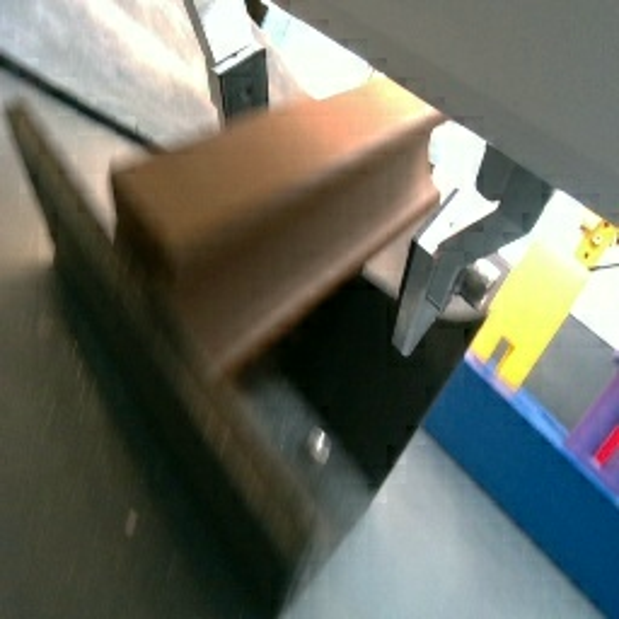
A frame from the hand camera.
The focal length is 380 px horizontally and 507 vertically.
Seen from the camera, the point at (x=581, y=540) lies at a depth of 24.6 centimetres.
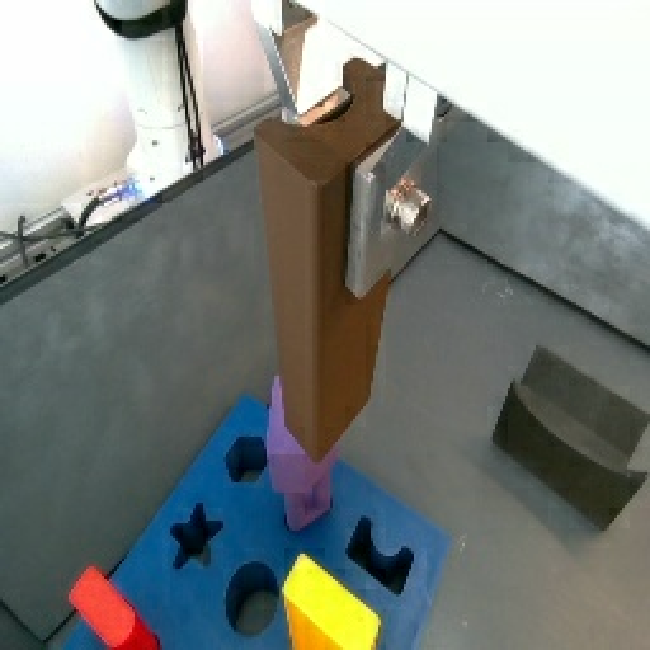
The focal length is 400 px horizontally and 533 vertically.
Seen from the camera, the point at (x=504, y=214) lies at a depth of 60.6 centimetres.
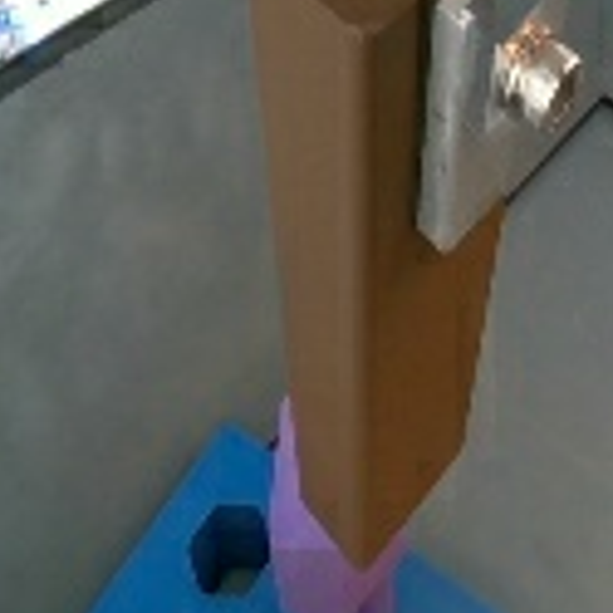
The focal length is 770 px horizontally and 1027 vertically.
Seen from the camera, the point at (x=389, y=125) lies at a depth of 12.0 centimetres.
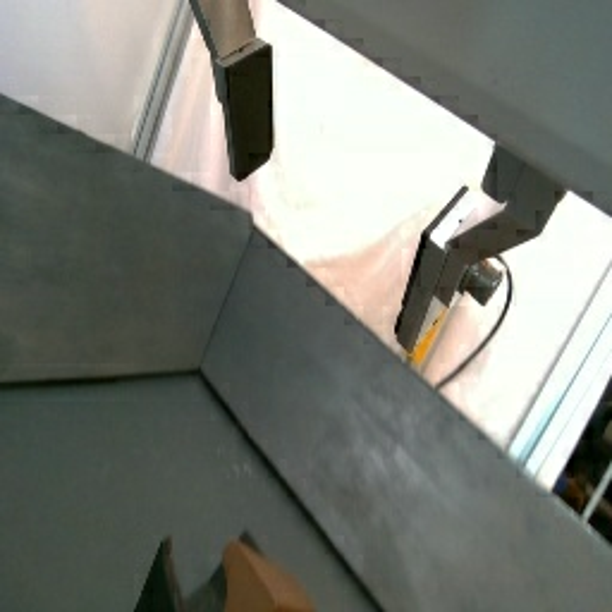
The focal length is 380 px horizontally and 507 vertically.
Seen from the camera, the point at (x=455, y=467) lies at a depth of 43.7 centimetres.
